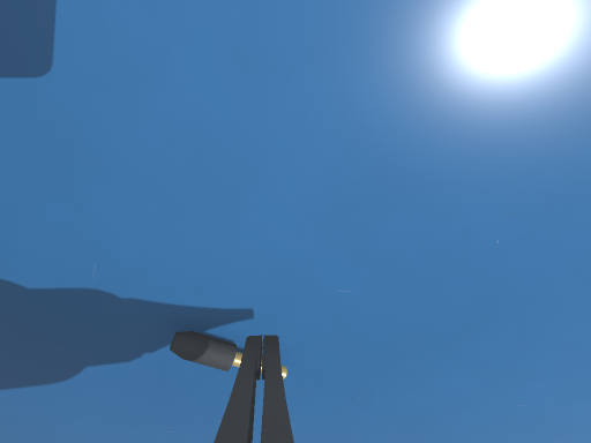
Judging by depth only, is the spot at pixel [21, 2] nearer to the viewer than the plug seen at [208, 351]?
yes
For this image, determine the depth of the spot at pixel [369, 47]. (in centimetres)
8.8 centimetres
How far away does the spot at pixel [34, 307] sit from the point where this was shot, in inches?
5.4 inches
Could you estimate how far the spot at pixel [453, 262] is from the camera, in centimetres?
13.1 centimetres
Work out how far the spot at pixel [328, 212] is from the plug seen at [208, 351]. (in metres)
0.086 metres
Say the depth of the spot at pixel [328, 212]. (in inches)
4.6 inches
